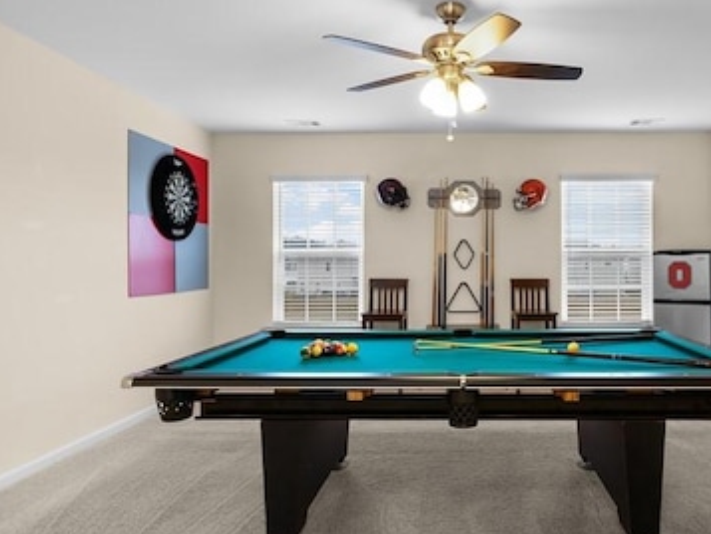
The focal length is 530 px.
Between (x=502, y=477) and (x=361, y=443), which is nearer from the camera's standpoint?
(x=502, y=477)

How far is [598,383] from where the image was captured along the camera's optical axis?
163 cm

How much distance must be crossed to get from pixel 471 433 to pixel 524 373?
205cm

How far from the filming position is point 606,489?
2476 mm

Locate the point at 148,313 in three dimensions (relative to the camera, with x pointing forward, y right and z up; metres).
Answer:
(4.56, -1.56, -0.37)

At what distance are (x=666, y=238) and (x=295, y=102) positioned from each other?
3729 millimetres

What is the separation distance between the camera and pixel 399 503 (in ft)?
8.66

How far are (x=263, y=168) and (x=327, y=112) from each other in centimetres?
119

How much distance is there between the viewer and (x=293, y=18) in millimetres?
2867

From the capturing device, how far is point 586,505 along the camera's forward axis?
94.8 inches

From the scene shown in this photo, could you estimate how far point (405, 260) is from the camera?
530cm

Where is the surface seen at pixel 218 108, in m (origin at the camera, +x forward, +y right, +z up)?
(4.71, -1.08, 1.33)

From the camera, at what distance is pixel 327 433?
9.16ft

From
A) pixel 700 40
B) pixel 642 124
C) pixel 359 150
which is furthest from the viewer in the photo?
pixel 359 150

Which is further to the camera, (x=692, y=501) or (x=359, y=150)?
(x=359, y=150)

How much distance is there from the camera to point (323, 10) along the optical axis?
274 centimetres

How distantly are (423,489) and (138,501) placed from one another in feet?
4.74

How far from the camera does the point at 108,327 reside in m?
4.11

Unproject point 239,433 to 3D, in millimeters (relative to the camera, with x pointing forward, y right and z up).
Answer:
(4001, -772, -1191)

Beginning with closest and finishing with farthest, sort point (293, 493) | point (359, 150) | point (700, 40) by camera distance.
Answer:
point (293, 493) → point (700, 40) → point (359, 150)

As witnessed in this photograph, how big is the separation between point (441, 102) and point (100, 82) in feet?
8.61

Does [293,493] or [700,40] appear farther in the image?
[700,40]

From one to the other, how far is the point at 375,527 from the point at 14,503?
1.87 metres
